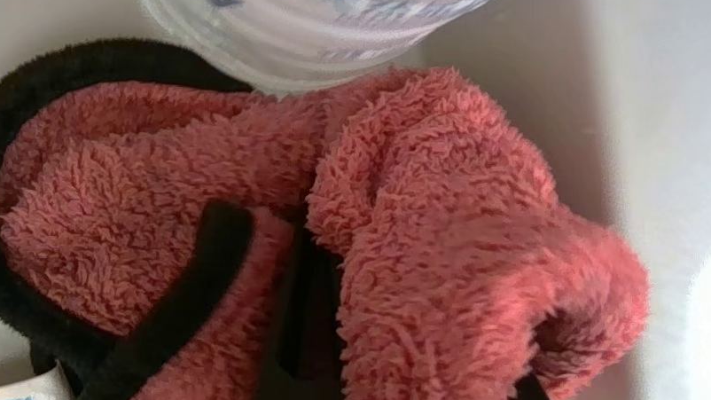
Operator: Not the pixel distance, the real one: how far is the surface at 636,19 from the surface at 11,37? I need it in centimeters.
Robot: about 15.0 centimeters
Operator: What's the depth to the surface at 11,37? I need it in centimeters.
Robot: about 13.4 centimeters
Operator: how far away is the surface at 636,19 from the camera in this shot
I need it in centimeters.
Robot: about 14.2 centimeters
